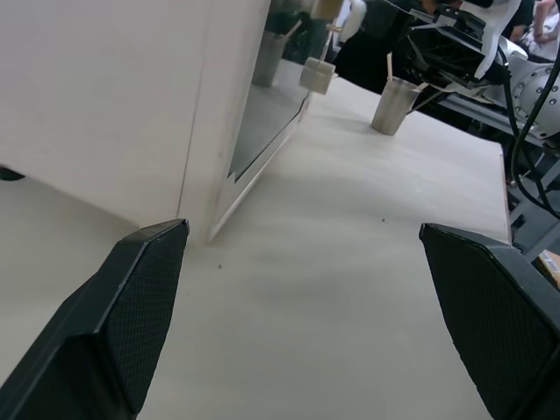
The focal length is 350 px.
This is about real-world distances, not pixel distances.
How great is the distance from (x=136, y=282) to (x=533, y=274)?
77 mm

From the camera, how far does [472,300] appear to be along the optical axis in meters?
0.076

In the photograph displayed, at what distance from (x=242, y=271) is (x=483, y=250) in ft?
0.596

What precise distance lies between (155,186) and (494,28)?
29.5 centimetres

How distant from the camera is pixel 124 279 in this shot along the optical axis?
64 mm

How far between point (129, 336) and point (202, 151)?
0.400ft

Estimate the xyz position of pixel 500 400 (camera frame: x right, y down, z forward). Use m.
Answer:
(0.043, 0.037, 0.067)

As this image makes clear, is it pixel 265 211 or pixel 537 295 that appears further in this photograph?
pixel 265 211

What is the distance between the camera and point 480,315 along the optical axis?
0.240ft

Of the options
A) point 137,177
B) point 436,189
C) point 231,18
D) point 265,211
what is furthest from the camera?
point 436,189

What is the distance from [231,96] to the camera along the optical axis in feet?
0.513

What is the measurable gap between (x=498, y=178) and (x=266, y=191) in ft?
1.325

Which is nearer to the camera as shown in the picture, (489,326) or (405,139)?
(489,326)

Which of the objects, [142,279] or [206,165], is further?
[206,165]

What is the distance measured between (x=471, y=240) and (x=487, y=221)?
383 millimetres

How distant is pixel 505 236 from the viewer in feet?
1.268

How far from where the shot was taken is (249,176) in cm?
27.1

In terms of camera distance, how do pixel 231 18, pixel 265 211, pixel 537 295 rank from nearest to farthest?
pixel 537 295, pixel 231 18, pixel 265 211

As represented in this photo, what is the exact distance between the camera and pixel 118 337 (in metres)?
0.061

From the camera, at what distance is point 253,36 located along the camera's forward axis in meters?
0.144

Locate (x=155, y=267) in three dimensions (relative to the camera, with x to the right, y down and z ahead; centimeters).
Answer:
(-2.7, 1.3, 7.6)

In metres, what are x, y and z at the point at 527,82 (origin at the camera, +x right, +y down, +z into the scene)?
(0.243, -0.125, 0.336)

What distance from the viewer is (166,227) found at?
9.0 cm
